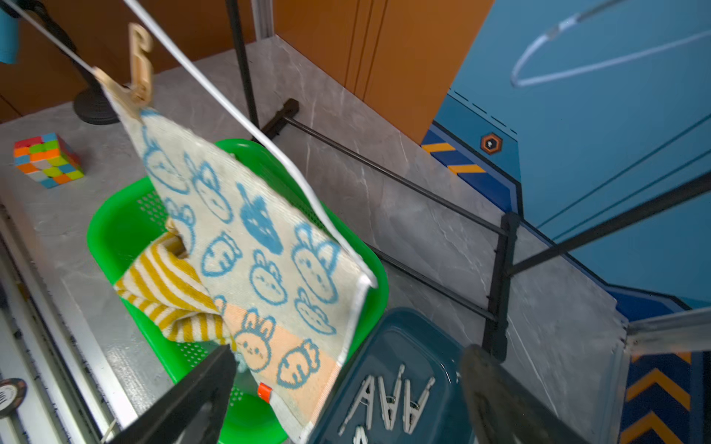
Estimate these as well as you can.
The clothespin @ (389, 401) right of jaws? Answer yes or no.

yes

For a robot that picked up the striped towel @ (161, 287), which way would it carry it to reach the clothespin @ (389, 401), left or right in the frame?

right

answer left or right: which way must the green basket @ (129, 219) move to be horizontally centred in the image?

right

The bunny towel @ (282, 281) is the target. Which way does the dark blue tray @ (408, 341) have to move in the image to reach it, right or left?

left

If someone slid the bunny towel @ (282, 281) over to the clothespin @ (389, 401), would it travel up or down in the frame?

down

